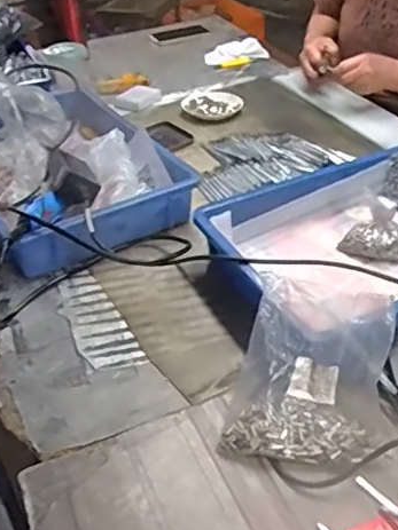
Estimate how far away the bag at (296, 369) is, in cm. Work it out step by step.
Opposite edges: (336, 286), (306, 464)
Real span ≈ 17.9 cm
Apparent span = √((336 - 306)² + (464 - 286)²) = 181 px
Focal length ≈ 640 px
Depth = focal length · real span / apparent span = 640 · 17.9 / 181 = 63.3 cm
